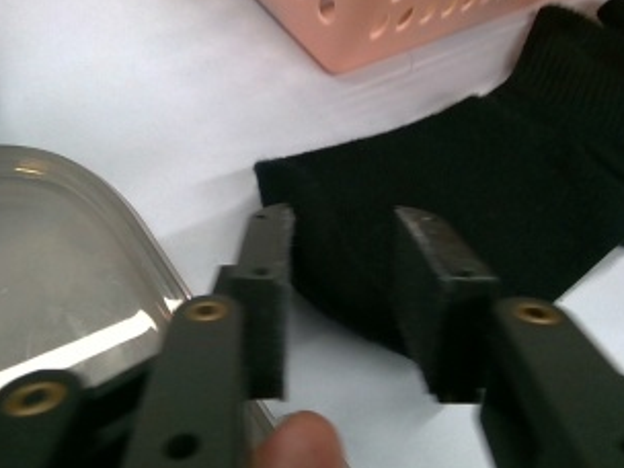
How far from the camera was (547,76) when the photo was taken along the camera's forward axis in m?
0.21

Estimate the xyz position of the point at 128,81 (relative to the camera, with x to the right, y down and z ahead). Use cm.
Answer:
(-5.9, -4.9, 14.2)

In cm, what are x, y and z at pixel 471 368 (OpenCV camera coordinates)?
(2.8, 2.4, 7.9)

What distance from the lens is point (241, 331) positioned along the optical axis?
2.63 inches

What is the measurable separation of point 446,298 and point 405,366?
0.167 ft

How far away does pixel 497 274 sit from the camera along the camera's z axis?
0.14 metres

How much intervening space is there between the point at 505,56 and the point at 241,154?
0.510 feet

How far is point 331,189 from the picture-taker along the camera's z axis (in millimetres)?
134

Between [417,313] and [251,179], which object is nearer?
[417,313]

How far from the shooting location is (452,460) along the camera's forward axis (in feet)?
0.38

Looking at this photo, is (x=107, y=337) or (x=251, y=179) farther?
(x=251, y=179)

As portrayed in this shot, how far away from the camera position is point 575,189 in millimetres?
175

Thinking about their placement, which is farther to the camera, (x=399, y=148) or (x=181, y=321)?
(x=399, y=148)

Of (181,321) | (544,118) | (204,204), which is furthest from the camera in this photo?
(544,118)

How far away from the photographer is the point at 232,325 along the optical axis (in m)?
0.07

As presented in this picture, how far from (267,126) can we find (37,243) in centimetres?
7.9

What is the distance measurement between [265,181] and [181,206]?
25 millimetres

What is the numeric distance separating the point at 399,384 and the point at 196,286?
0.197 feet

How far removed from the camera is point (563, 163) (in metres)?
0.18

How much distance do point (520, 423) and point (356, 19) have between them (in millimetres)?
135

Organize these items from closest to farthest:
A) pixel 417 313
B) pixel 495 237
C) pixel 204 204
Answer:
pixel 417 313, pixel 204 204, pixel 495 237

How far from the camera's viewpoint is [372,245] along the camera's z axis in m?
0.13

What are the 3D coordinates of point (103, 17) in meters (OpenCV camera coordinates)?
(-0.073, -0.075, 0.152)
